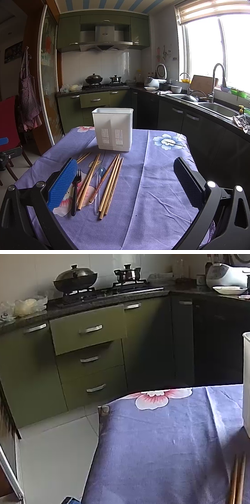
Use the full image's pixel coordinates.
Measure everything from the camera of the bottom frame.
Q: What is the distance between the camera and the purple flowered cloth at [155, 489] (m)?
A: Relative to the camera, the purple flowered cloth at [155, 489] sits at a depth of 0.34 meters.
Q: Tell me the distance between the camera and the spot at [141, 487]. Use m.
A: The depth at the spot at [141, 487] is 0.35 meters.
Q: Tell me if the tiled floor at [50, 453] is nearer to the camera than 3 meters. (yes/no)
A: yes
